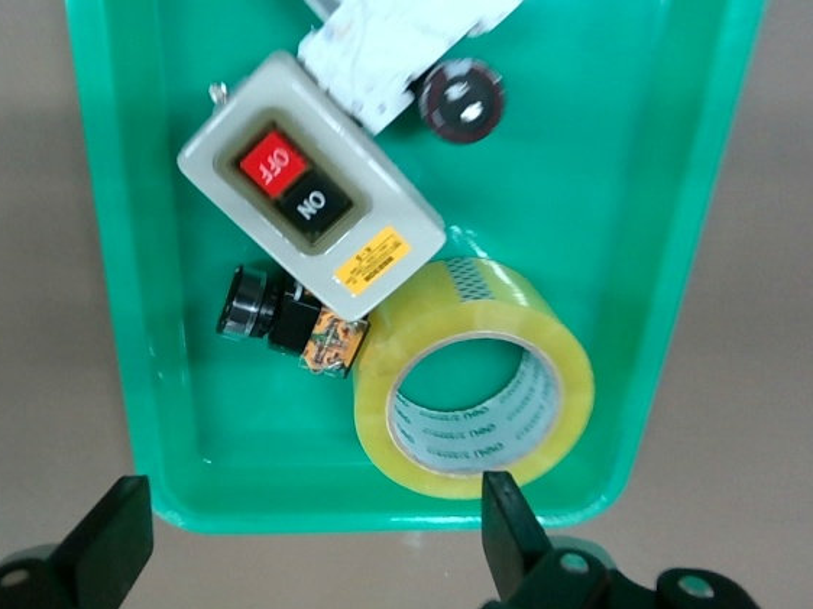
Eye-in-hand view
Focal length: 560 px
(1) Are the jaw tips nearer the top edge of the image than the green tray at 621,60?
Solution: No.
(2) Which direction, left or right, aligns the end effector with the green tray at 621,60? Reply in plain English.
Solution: I'd say right.
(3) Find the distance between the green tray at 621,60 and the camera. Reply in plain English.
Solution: Looks like 24.2 cm.
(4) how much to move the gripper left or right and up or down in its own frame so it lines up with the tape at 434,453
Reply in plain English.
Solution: You'd move 5.1 cm to the right and 4.0 cm down.
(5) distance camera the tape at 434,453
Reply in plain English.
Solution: About 28.4 cm.
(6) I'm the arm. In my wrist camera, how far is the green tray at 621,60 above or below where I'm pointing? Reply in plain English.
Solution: Move 14.7 cm up.
